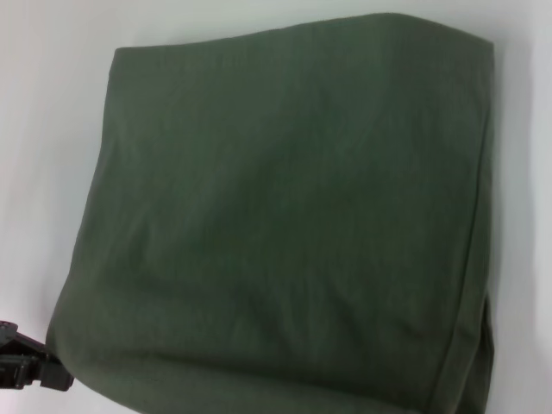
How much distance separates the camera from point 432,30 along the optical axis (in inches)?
10.27

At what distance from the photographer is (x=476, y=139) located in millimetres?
246

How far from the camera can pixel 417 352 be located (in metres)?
0.240

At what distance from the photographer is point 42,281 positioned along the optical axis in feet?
1.396

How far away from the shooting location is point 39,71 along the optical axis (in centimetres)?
48.0

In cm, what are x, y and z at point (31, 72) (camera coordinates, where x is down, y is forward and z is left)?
(-12.5, 48.8, 23.1)

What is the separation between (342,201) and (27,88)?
36.2cm

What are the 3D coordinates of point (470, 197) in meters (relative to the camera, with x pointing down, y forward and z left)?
(-0.005, 0.243, -0.087)

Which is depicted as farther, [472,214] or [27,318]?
[27,318]

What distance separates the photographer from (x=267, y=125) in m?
0.297

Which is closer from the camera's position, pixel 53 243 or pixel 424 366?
pixel 424 366

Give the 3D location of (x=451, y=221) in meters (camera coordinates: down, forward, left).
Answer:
(0.006, 0.243, -0.079)

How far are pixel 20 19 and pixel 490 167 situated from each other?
47.8cm

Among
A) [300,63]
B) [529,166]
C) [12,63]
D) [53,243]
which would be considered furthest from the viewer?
[12,63]

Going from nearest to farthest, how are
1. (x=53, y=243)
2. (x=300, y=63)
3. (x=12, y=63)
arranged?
(x=300, y=63) < (x=53, y=243) < (x=12, y=63)

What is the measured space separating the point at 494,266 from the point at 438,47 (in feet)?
0.358

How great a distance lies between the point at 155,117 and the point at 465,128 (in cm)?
20.2

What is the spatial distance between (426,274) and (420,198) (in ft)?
0.118

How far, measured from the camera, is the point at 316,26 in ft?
0.965

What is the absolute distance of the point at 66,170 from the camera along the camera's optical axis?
1.410 feet

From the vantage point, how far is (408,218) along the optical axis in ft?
0.822

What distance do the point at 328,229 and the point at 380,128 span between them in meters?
0.058

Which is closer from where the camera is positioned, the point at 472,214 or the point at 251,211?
the point at 472,214
